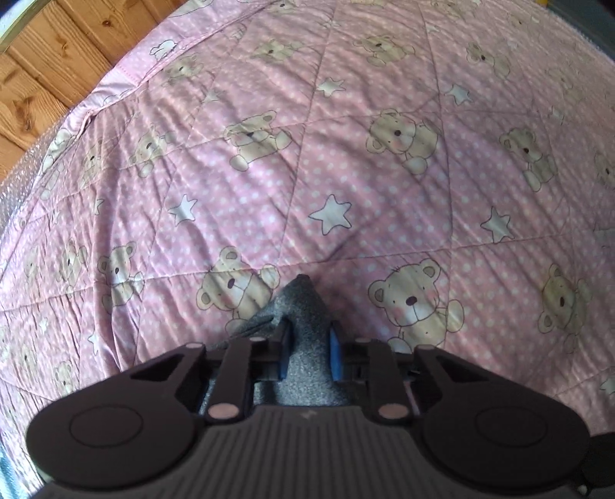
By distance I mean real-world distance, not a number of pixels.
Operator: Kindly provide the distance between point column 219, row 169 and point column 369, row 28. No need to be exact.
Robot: 23 cm.
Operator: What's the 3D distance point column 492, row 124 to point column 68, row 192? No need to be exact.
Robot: 46 cm.
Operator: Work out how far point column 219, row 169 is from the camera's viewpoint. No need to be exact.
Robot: 22 cm.
